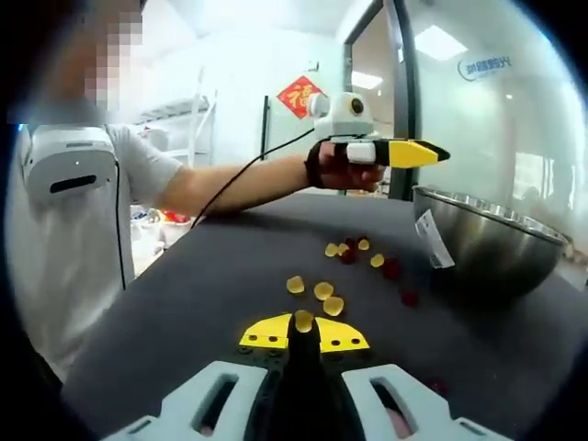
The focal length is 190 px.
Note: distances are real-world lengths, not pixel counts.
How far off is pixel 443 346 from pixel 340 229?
0.795 ft

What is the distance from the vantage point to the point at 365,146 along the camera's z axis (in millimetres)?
188

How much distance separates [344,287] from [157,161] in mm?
368

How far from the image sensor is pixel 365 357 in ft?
0.212

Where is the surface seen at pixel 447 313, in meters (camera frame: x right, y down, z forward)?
(0.122, 0.074, 0.117)

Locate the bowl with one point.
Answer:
[488,243]

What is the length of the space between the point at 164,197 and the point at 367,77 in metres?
1.962

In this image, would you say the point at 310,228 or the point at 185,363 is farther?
the point at 310,228

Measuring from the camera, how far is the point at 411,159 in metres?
0.157

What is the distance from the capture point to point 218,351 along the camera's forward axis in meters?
0.085

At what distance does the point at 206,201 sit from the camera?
313 mm

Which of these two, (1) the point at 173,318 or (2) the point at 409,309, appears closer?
(1) the point at 173,318

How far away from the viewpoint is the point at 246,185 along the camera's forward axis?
1.018 ft

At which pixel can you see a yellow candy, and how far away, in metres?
(303, 321), 0.114 metres

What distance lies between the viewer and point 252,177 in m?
0.308

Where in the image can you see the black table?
[212, 277]

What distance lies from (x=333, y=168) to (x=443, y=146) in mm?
608

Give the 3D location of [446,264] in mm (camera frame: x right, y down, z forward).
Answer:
(119, 32, 127)

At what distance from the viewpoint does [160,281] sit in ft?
0.450

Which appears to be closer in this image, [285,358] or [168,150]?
[285,358]
